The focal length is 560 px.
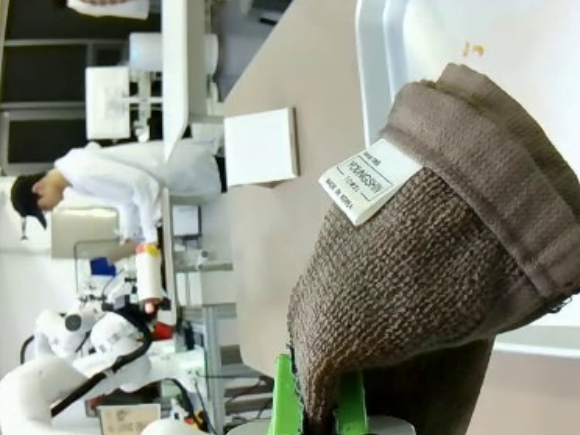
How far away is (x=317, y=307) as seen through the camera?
127 mm

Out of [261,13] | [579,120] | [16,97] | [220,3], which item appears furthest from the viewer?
[16,97]

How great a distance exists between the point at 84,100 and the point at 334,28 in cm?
553.1

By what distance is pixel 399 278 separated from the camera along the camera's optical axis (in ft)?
0.395

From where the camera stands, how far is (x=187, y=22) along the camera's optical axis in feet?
6.449

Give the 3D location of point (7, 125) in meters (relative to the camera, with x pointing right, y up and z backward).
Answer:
(-3.019, 0.979, -5.508)

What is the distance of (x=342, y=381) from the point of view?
0.131 meters

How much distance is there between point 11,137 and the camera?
554.0cm

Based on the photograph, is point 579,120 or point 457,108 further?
point 579,120

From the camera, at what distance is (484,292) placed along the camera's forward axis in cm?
11.9

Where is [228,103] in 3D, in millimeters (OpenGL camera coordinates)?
(-138, 254, -1249)

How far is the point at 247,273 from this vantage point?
1163 mm

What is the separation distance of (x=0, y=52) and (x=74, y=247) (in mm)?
2260

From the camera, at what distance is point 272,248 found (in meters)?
0.978

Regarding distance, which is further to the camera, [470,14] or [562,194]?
[470,14]

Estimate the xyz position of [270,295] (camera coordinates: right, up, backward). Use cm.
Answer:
(-3.5, -13.8, -100.4)

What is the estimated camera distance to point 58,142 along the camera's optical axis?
18.684 ft

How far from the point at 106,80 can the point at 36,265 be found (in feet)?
6.882

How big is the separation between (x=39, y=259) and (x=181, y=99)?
4392 millimetres

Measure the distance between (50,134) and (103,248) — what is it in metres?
1.348

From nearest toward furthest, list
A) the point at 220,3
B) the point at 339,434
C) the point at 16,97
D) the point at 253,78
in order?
the point at 339,434 → the point at 253,78 → the point at 220,3 → the point at 16,97

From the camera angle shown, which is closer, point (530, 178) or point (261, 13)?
point (530, 178)
